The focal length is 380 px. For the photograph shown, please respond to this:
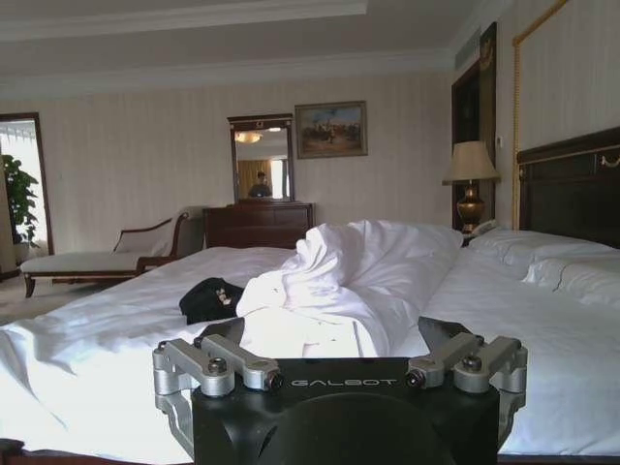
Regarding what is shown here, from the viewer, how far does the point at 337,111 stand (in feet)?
13.962

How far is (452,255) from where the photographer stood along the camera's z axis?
71.28 inches

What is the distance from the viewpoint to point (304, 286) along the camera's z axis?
34.71 inches

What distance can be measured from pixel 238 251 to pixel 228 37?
7.857 feet

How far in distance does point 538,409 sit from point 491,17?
323.6 centimetres

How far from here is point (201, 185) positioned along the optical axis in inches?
175.51

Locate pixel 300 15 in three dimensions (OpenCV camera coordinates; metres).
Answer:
(-0.092, -1.912, 3.255)

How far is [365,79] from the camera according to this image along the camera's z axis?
4.207 metres

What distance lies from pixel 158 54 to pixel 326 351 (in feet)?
13.530

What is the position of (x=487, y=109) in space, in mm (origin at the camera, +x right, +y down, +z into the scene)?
(1452, -1054, 3129)

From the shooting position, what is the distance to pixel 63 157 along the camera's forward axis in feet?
14.884

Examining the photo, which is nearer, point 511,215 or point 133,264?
point 511,215

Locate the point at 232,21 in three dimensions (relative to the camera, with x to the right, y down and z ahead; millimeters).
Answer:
(-683, -1879, 3298)

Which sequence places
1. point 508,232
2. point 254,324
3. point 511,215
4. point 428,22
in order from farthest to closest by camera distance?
point 428,22 > point 511,215 > point 508,232 > point 254,324

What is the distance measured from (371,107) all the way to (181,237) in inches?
97.80

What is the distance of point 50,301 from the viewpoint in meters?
3.744

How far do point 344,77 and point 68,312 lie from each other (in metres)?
3.856

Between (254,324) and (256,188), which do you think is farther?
(256,188)

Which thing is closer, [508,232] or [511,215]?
[508,232]

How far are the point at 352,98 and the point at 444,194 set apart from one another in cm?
148.6

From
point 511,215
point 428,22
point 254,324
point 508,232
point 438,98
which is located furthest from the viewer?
point 438,98

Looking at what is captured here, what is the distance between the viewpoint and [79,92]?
4441 mm

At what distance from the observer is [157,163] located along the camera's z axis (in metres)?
4.466
